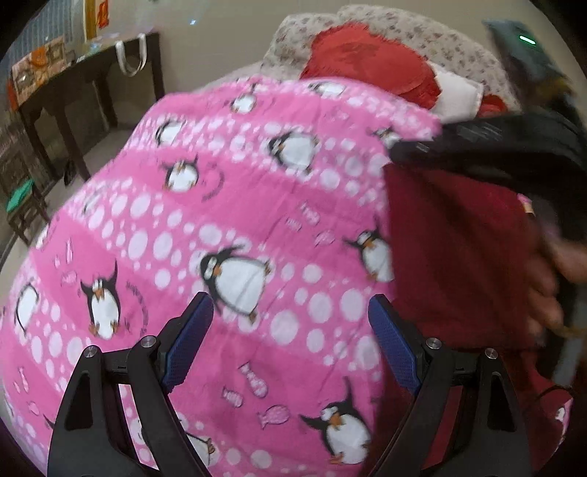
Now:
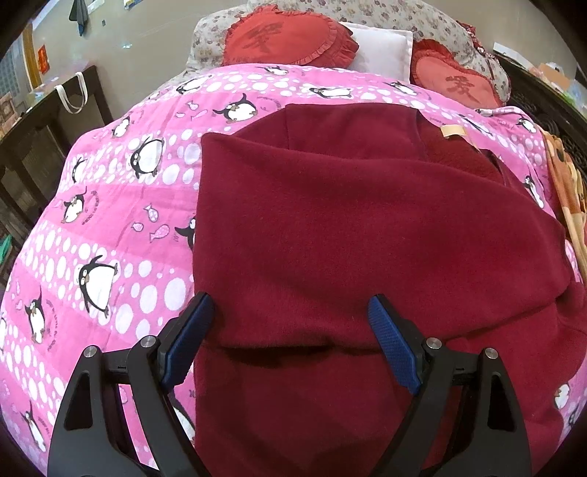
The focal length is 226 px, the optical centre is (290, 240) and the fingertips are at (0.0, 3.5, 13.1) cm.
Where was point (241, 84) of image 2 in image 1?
[382, 110]
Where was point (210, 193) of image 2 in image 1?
[406, 220]
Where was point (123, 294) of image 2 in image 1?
[282, 298]
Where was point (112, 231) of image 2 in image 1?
[258, 220]
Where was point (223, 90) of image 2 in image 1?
[366, 109]
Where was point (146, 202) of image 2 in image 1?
[299, 200]
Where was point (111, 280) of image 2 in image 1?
[263, 279]
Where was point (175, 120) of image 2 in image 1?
[326, 122]
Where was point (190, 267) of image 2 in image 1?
[364, 280]
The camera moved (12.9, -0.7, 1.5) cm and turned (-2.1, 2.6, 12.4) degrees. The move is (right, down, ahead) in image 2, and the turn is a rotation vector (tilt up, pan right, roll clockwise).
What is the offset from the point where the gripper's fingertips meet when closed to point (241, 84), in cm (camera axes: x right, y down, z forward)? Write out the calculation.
In image 1: (382, 110)
Lens distortion: too large to triangulate
Estimated depth ~ 22.7 cm
Right of the camera ~ -6.1 cm
Down from the camera ~ -19.2 cm
From the fingertips = (right, down, depth) - fingertips = (-6.1, -19.2, 22.7) - (0.0, 3.5, 13.1) = (-6.1, -22.7, 9.6) cm
If I closed now, would that point be between the fingertips? no
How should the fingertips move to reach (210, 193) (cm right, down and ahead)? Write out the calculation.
In image 1: (406, 220)
Lens distortion: too large to triangulate
Estimated depth ~ 14.1 cm
Right of the camera ~ -5.3 cm
Down from the camera ~ -3.1 cm
From the fingertips = (right, down, depth) - fingertips = (-5.3, -3.1, 14.1) - (0.0, 3.5, 13.1) = (-5.3, -6.6, 1.0) cm
If I closed now, would that point be between the fingertips? no
